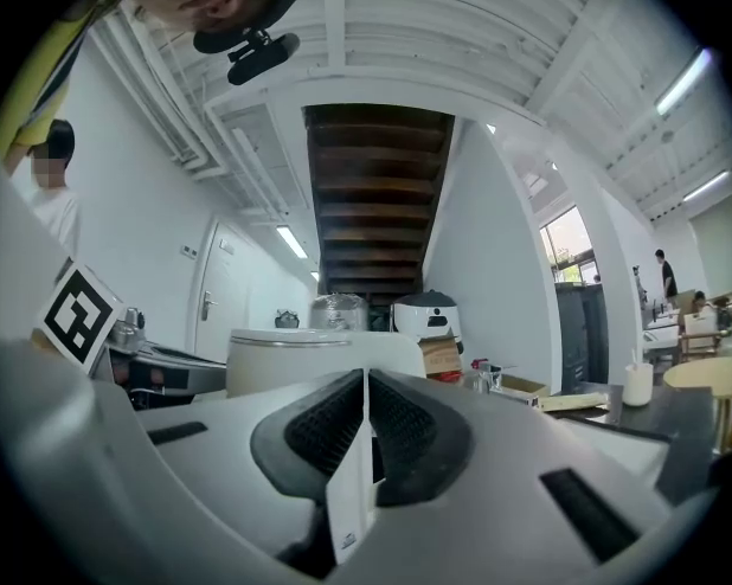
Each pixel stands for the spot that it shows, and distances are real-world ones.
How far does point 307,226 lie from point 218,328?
7.115 ft

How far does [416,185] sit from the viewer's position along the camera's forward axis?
160.4 cm

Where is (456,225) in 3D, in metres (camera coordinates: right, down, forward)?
(0.885, -0.650, 1.573)

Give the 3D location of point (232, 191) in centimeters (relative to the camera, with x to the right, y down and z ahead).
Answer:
(-187.5, -141.3, 195.9)

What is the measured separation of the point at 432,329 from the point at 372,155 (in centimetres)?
160.5

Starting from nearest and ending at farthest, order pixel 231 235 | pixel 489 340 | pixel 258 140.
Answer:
pixel 489 340
pixel 258 140
pixel 231 235

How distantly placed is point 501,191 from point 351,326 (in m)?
1.483

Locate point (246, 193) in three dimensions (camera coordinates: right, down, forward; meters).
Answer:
(-1.637, -1.350, 1.995)

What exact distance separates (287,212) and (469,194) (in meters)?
2.571

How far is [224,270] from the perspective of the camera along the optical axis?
2.101 m

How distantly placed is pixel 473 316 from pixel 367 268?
1.475 m

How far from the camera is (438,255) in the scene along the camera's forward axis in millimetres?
2013

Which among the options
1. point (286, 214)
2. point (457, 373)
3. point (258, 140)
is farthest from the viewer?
point (286, 214)

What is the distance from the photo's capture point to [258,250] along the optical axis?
291.7 centimetres

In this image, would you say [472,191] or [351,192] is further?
[351,192]

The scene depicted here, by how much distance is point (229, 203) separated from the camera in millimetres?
2024

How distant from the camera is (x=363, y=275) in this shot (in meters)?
2.411

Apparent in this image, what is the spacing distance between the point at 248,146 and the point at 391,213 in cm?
159.8

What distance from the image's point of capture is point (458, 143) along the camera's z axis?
1281 mm

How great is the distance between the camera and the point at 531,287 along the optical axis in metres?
0.787

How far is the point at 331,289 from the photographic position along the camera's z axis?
101.36 inches
